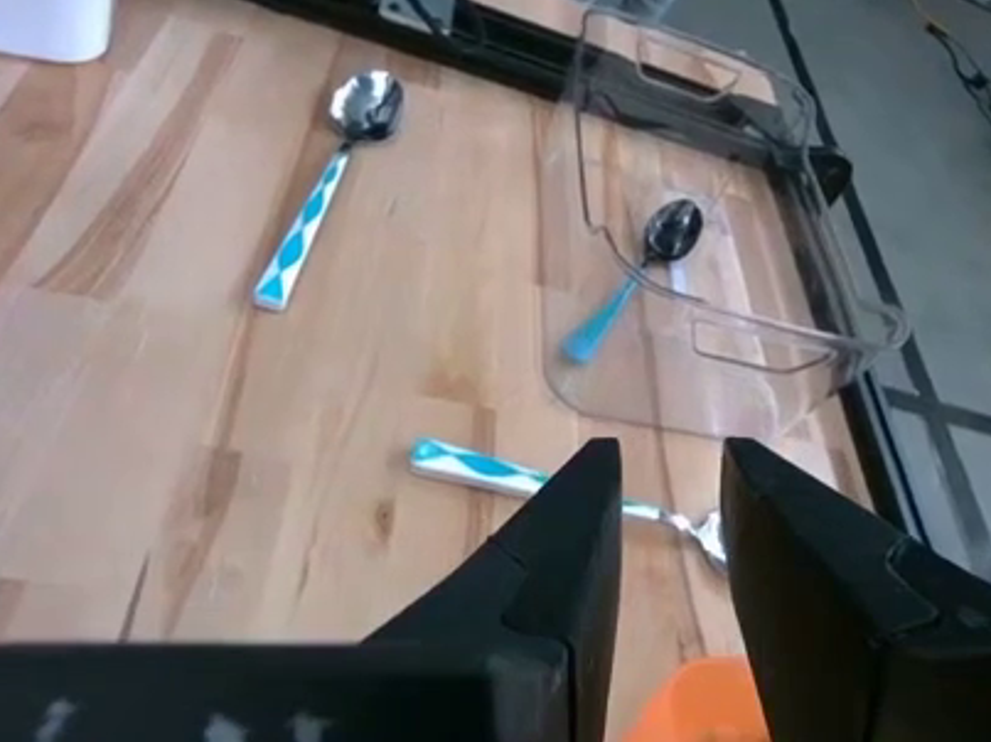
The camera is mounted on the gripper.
How far does the spoon at pixel (367, 99) sit to either side of the jaws?
Options: 6 inches right | 6 inches left
-> 6 inches left
The gripper tips — how far from the handle at pixel (281, 273)?
Options: 28 inches | 19 inches | 13 inches
-> 13 inches
How far should the end effector advance along its axis to be level with the spoon at pixel (367, 99)?
Options: 16 inches | 25 inches
-> 16 inches
Do the fingers need to come up or go down in the wrist cam's view to aim at the spoon at pixel (367, 99)?
Options: down | up
-> up
